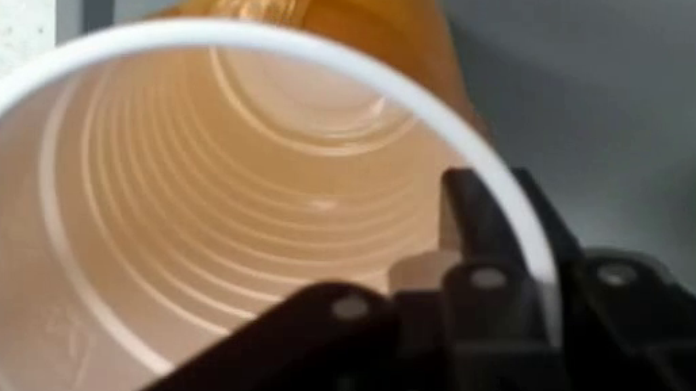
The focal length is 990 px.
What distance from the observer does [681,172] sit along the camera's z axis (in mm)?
417

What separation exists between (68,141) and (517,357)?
10.9 cm

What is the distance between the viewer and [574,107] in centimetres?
40.6

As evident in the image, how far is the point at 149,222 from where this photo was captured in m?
0.205

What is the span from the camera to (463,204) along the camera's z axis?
146mm

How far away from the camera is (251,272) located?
0.214 metres

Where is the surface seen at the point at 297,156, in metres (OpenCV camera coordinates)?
(-0.013, -0.010, 0.242)

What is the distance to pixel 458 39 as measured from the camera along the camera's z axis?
1.293 ft

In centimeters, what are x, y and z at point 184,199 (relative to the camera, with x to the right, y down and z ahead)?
(-3.6, 0.1, 21.5)

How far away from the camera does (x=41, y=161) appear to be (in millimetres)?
175

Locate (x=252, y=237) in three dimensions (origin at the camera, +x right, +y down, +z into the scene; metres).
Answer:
(-0.021, 0.009, 0.221)

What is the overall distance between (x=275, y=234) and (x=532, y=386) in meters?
0.131

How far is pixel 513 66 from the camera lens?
39.9 cm

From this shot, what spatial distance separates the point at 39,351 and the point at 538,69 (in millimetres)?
270

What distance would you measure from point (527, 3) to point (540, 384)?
0.302m

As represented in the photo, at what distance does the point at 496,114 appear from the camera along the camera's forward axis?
41.2 centimetres
